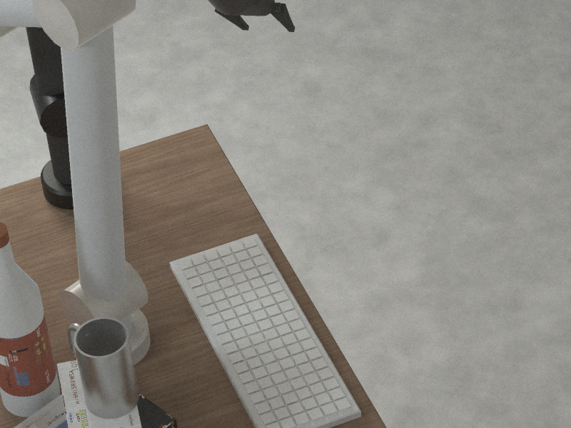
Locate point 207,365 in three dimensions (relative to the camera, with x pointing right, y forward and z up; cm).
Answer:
(-10.3, 268.5, -19.9)

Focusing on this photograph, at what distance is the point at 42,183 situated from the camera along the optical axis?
291.2 centimetres

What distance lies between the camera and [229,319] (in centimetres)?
272.0

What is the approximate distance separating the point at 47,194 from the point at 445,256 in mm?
987

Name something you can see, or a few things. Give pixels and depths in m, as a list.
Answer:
- mug (105, 366): 2.381 m

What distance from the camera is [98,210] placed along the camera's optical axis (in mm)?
2482

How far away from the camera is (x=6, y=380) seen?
259.7 cm

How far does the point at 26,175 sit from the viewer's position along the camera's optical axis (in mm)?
3890

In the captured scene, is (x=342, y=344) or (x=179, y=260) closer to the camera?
(x=179, y=260)

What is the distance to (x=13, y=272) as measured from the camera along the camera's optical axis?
2.496 m

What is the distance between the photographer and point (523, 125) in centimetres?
390.8

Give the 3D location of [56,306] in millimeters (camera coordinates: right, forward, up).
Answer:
(-311, 2779, -126)

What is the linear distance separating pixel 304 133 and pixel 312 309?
1.216 metres

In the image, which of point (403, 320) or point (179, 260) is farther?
point (403, 320)

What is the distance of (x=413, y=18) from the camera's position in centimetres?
416.3

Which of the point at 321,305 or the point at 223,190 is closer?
the point at 223,190

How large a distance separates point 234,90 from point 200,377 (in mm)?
1438

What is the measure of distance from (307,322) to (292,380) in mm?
107
